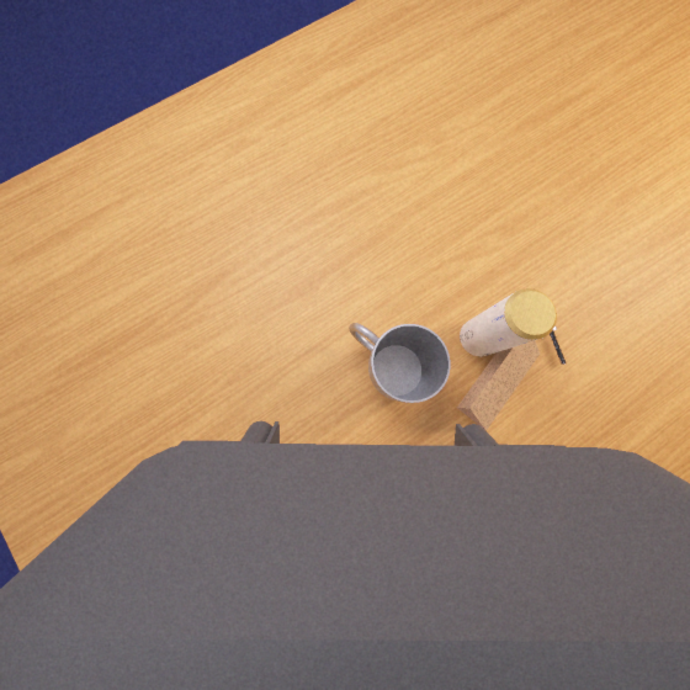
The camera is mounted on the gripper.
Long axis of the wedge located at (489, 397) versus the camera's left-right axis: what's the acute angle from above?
Approximately 51°
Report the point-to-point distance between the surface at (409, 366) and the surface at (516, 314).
Approximately 0.16 m
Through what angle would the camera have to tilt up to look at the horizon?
Approximately 80°
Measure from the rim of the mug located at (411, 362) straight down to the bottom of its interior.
Approximately 0.09 m
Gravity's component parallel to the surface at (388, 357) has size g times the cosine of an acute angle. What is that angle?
Approximately 90°
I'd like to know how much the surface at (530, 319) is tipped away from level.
Approximately 0°
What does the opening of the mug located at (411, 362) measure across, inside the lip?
Approximately 0.08 m
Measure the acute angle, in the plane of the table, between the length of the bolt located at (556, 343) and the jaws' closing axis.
Approximately 73°
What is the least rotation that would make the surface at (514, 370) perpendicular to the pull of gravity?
Approximately 43°
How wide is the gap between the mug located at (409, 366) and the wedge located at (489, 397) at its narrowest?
Approximately 0.05 m
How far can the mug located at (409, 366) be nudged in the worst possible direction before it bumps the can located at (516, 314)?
Approximately 0.05 m
